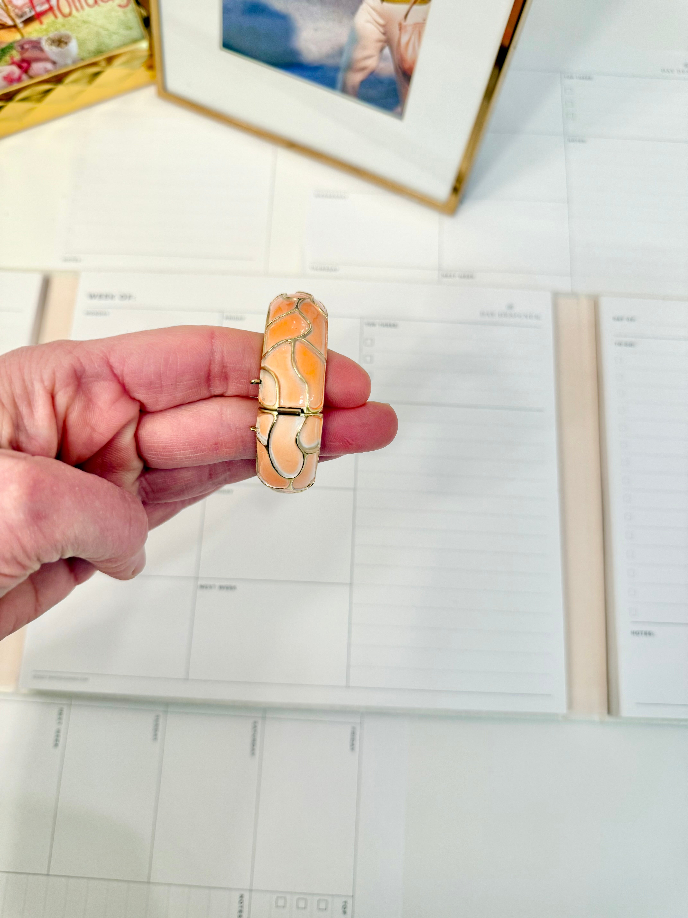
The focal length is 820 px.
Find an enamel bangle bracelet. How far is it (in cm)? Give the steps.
Pixel: (292, 392)
Opposite edges: (284, 493), (299, 291)
Size in the image = sqrt((299 - 284)^2 + (493 - 291)^2) = 203 px
Actual size: about 6.0 cm
Depth = focal length * actual size / size in the image = 820 * 6.0 / 203 = 24.2 cm
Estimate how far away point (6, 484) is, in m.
0.21
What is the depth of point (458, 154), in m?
0.34
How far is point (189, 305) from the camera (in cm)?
34.9
